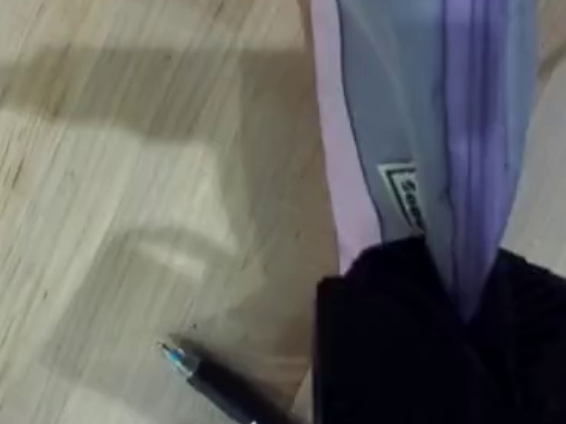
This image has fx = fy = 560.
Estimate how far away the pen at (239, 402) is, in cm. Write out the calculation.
Physical size ≈ 1.6 cm
Opposite edges: (228, 417), (252, 387)
Size in the image = √((252 - 228)² + (417 - 387)²) = 38 px
Depth = focal length × physical size / size in the image = 560 × 1.6 / 38 = 23.6 cm
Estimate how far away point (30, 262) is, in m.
0.230
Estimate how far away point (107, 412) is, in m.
0.242
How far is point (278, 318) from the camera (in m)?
0.251
